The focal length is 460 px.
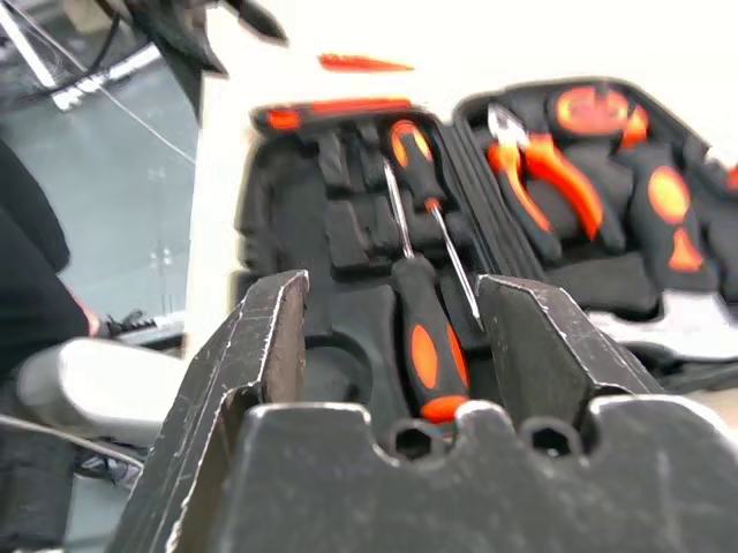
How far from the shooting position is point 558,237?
257mm

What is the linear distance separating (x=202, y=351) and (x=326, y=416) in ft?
0.07

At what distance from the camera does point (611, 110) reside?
12.32 inches

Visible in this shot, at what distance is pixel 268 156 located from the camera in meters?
0.34

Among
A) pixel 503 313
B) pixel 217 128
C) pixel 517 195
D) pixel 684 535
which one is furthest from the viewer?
pixel 217 128

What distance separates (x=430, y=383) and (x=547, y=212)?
0.13 meters

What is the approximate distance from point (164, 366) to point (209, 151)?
0.21m

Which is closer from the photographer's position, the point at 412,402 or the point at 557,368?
the point at 557,368

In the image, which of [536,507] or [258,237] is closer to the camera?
[536,507]

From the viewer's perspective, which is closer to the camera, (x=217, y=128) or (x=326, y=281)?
(x=326, y=281)

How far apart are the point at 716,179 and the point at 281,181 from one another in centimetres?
27.0

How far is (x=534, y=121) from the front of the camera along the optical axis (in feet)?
1.06

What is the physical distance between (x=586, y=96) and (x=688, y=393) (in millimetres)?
225

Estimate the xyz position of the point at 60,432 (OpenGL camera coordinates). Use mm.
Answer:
(-253, -133, -377)

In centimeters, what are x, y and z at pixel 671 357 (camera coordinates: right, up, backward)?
(13.6, -3.8, -20.1)

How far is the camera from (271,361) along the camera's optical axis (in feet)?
0.21

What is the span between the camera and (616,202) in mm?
262

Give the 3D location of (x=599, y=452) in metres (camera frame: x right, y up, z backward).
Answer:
(0.028, -0.021, -0.054)

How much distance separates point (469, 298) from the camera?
23.7 cm

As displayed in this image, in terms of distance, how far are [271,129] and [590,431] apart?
0.37m

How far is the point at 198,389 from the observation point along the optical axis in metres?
0.06

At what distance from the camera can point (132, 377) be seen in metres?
0.42

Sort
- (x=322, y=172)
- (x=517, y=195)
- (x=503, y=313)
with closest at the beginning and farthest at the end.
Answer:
1. (x=503, y=313)
2. (x=517, y=195)
3. (x=322, y=172)
